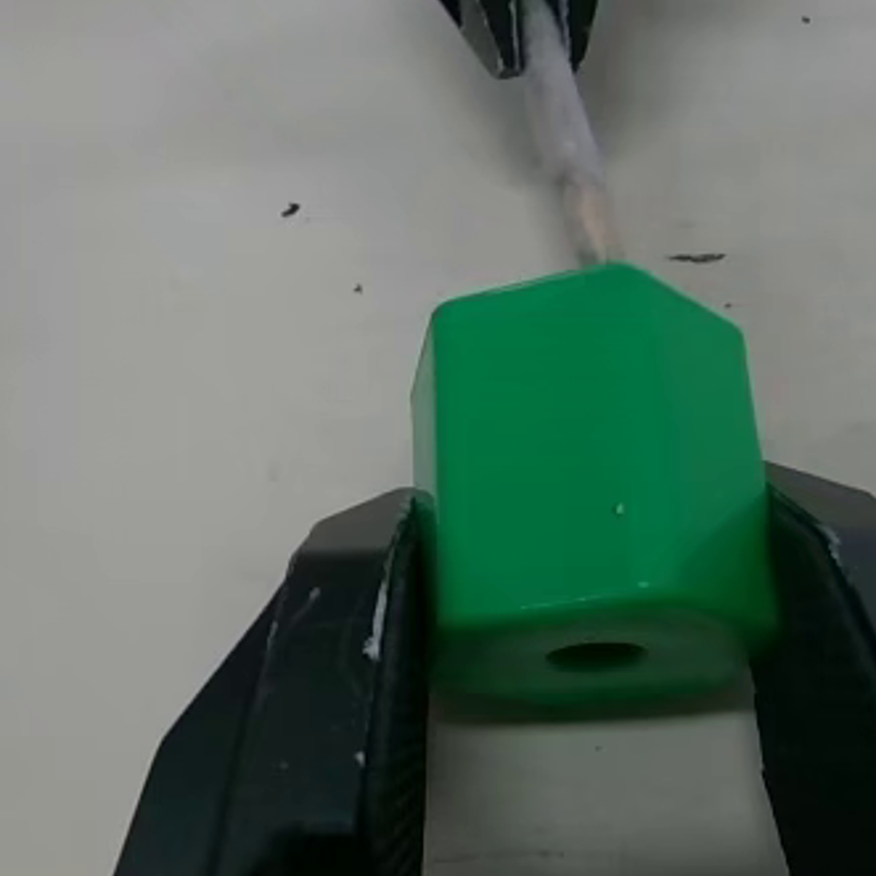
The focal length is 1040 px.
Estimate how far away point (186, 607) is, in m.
0.101
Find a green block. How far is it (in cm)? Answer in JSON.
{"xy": [588, 445], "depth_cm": 7.9}
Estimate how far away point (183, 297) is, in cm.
12.0
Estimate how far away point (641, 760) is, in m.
0.089
